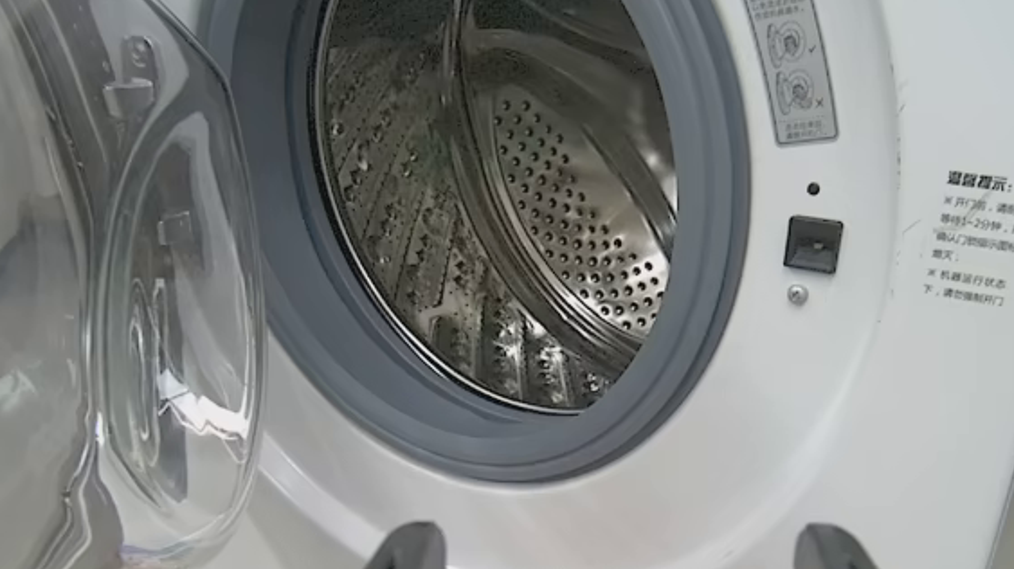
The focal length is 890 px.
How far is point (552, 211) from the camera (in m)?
0.78
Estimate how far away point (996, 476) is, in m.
0.34
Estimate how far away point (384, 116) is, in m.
0.70
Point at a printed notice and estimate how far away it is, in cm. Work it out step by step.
Location: (973, 260)
Opposite edges: (963, 306), (990, 174)
Apparent span = sqrt((990 - 963)^2 + (306 - 174)^2) = 135 px
Physical span: about 4.8 cm
Distance = focal length * physical span / apparent span = 890 * 4.8 / 135 = 31.6 cm
